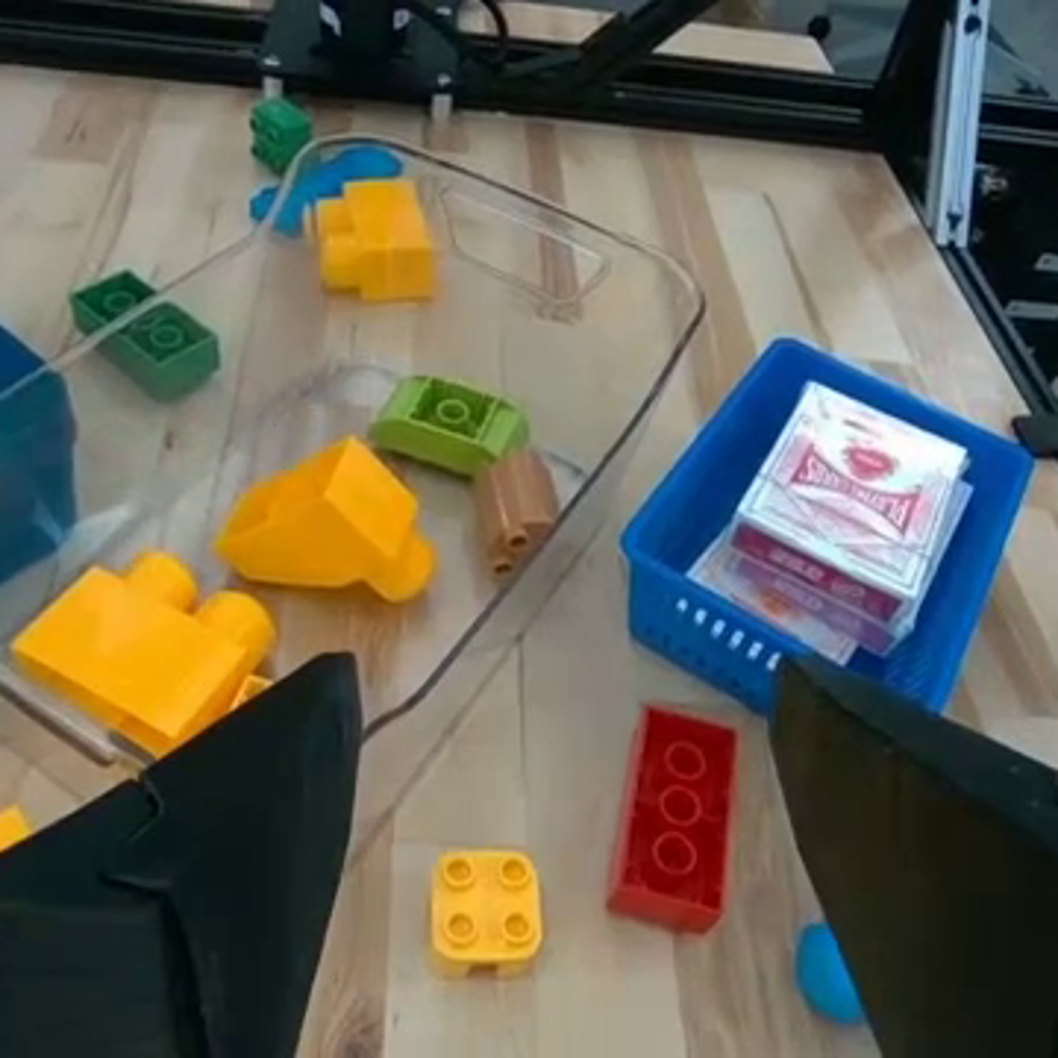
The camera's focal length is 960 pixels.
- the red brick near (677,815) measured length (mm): 67
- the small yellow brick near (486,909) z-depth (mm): 275
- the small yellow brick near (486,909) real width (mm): 31
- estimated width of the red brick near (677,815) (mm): 34
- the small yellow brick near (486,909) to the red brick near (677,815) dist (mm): 69
